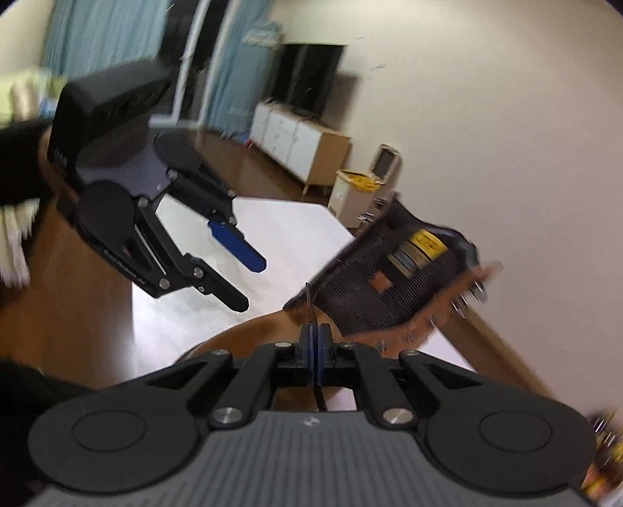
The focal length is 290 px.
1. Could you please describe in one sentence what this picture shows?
A black robotic gripper is in the foreground and another reaches in from the left, near a brown and black mesh item on a white table, in a room with a television, a cabinet and blue curtains.
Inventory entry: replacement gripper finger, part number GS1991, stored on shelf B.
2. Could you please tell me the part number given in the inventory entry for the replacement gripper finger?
GS1991
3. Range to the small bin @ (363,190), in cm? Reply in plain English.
The camera is 203 cm from the small bin @ (363,190).
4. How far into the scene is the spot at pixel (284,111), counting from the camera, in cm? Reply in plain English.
Its depth is about 273 cm.
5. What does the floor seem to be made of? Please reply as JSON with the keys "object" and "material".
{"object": "floor", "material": "wood or wood-look flooring"}
